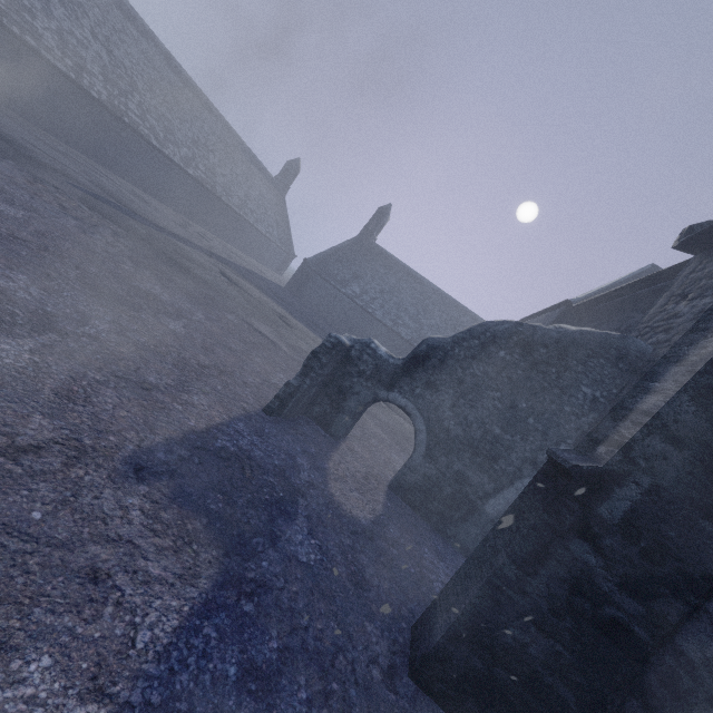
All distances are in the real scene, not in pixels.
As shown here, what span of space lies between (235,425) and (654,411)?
14.8 ft

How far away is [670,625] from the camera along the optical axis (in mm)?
2676

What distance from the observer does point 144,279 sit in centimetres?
775

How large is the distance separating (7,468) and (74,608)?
3.55ft

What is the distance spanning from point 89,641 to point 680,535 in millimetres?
3920

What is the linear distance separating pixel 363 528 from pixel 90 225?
30.7ft

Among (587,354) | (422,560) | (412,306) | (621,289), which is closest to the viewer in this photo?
(422,560)

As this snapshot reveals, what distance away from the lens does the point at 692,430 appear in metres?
2.67

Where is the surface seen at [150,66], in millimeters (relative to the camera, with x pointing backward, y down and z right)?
(-24109, -19627, -13901)

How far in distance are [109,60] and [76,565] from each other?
93.0 feet

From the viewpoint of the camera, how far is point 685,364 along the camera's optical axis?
2.86 metres

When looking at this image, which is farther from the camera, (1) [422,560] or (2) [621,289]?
(2) [621,289]

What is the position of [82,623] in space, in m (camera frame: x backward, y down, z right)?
(-1.92, 1.43, -1.47)

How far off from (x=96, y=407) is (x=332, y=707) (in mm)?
3149

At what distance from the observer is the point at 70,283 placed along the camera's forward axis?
528 cm

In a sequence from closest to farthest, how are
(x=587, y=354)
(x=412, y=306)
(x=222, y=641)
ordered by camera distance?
(x=222, y=641)
(x=587, y=354)
(x=412, y=306)

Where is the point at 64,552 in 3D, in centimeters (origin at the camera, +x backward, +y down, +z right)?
(-215, 118, -177)

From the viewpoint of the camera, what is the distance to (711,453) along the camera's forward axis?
2.64 m

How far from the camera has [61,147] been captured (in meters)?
16.8

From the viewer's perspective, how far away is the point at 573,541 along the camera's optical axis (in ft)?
9.26

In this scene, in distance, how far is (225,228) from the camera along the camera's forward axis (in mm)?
33000

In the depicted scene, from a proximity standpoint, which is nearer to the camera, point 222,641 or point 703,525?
point 222,641
